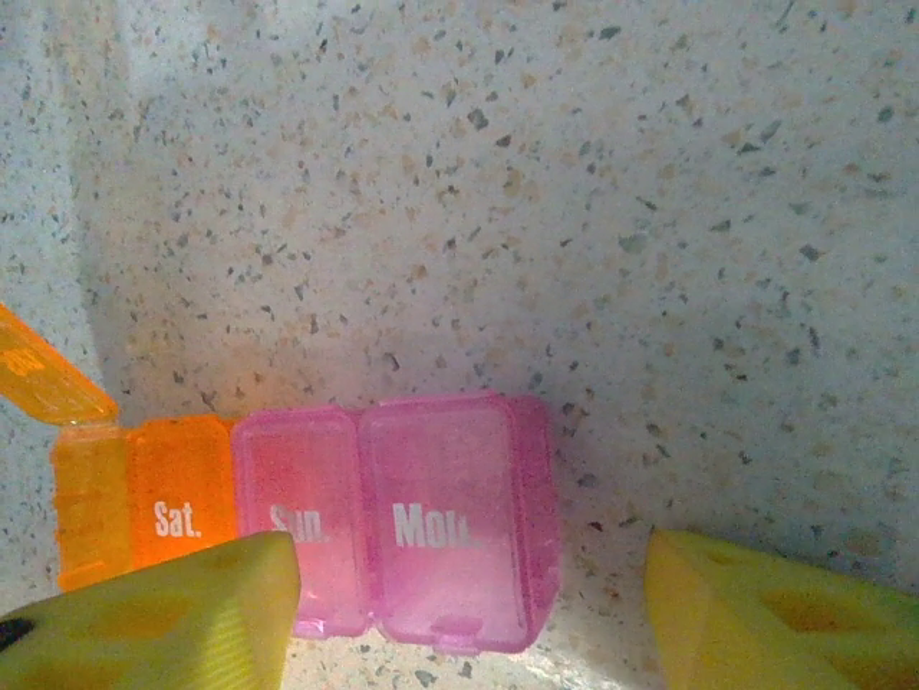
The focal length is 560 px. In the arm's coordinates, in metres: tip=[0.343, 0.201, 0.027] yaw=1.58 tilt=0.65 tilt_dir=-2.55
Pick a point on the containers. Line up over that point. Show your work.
Containers: at (431, 525)
Where the gripper would land: (469, 559)
Offset right in the picture ≈ -0.006 m
Offset up in the picture ≈ 0.006 m
Picture right, in the arm's axes = (cos(yaw), sin(yaw)) = (cos(1.58), sin(1.58)) = (-0.009, 1.000)
Picture up, in the arm's axes = (-sin(yaw), cos(yaw)) = (-1.000, -0.009)
Move = offset right · picture right + offset up · picture up = -0.006 · (-0.009, 1.000) + 0.006 · (-1.000, -0.009) = (-0.006, -0.006) m
Target = tip + move = (0.343, 0.201) + (-0.006, -0.006) = (0.337, 0.195) m
Length of the move = √((-0.006)² + (-0.006)²) = 0.008 m
Already lined up (within 0.02 m)? 0.008 < 0.02, so yes
